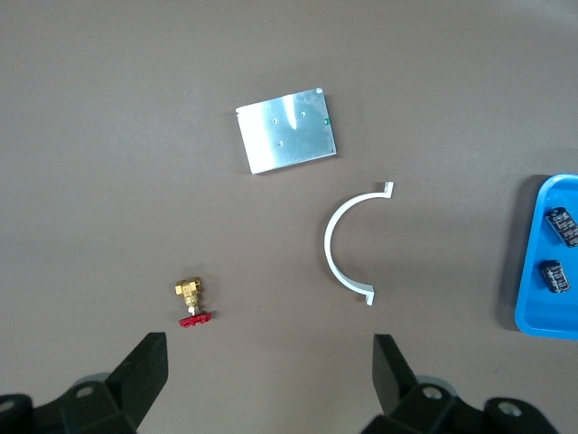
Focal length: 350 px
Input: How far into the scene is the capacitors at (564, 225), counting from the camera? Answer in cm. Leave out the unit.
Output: 54.3
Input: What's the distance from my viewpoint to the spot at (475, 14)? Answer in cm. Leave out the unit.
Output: 53.1
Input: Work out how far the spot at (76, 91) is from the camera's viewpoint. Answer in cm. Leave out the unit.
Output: 54.8
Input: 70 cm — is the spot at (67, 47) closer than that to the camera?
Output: yep
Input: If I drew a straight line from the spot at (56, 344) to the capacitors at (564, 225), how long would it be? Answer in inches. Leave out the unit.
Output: 34.0
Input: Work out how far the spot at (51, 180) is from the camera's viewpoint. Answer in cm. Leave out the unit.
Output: 56.6
